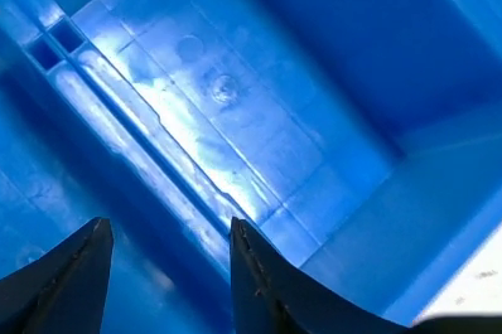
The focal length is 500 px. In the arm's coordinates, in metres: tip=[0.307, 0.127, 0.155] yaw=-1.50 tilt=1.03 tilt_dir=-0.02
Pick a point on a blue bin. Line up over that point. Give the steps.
Blue bin: at (293, 48)
Where the gripper would land: (145, 236)
Error right in the picture ≈ 0.092 m
Error up in the picture ≈ 0.119 m
Picture right, in the arm's axes = (cos(yaw), sin(yaw)) = (cos(-1.50), sin(-1.50)) = (0.071, -0.997)
Picture up, in the arm's axes = (-sin(yaw), cos(yaw)) = (0.997, 0.071)
Move = error right × picture right + error up × picture up = 0.092 × (0.071, -0.997) + 0.119 × (0.997, 0.071) = (0.125, -0.083) m
New position = tip + move = (0.307, 0.127) + (0.125, -0.083) = (0.432, 0.044) m
Distance to move = √(0.125² + (-0.083)²) = 0.150 m
Already lined up (within 0.02 m)? 0.150 ≥ 0.02, so no
